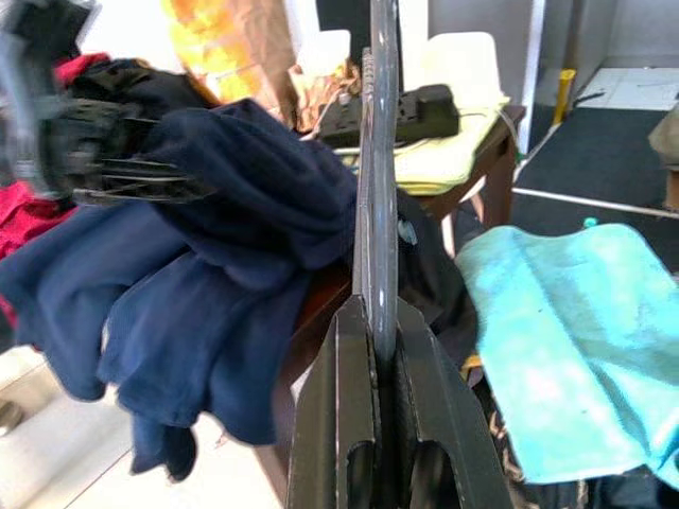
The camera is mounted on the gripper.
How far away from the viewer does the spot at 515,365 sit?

Around 421 mm.

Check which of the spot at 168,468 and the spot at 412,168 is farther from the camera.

The spot at 412,168.

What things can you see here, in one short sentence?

There are dark blue and red clothes, a turquoise cloth, a yellow cloth, a black power strip and a wooden table or chair.

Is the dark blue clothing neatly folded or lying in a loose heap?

In a loose heap

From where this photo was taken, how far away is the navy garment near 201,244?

Around 367 mm.

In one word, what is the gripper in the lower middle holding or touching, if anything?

Unclear

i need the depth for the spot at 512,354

Around 426 mm.

